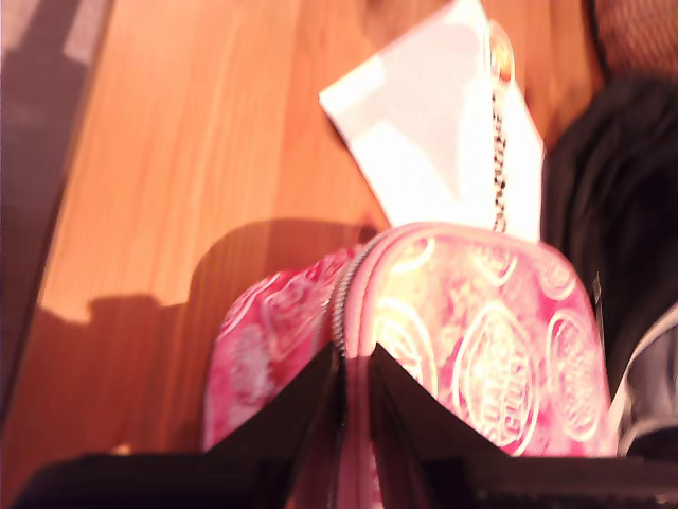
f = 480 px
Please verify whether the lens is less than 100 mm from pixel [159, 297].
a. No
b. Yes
a
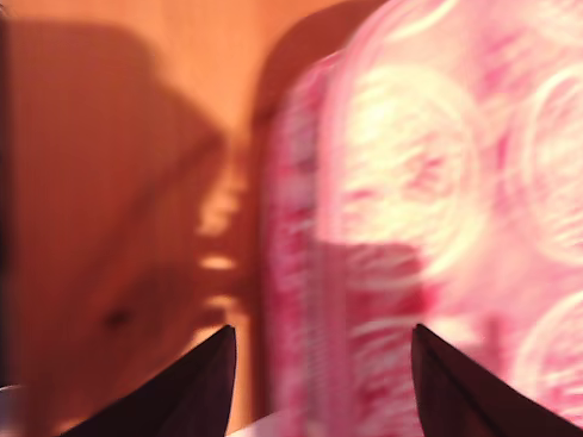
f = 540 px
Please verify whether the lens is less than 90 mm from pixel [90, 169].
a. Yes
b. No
b
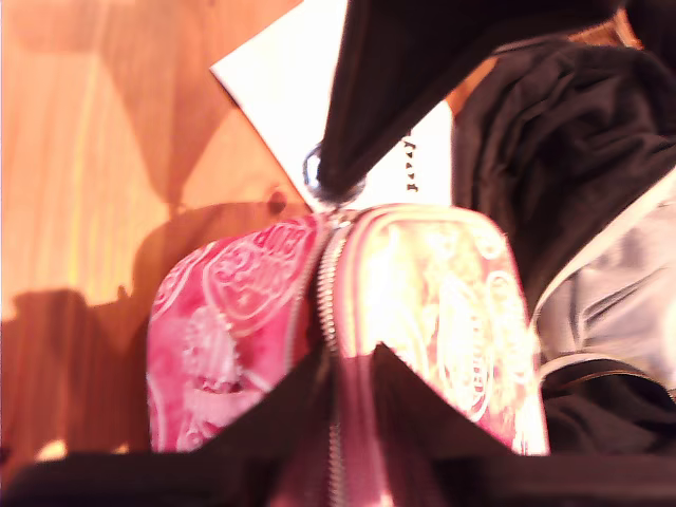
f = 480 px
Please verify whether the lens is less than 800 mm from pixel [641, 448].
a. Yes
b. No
a
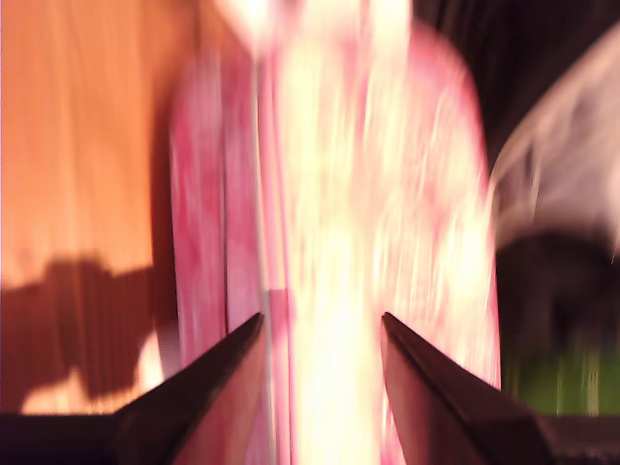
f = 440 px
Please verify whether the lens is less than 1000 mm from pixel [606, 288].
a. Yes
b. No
a
